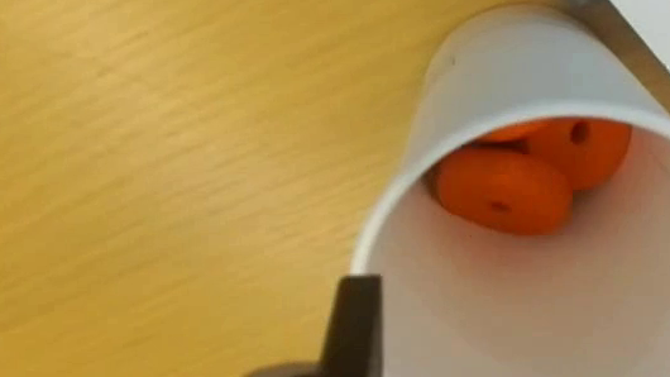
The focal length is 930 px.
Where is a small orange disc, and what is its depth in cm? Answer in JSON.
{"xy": [501, 189], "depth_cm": 26.4}
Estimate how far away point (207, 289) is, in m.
0.318
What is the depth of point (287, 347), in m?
0.330
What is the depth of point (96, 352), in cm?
33.1
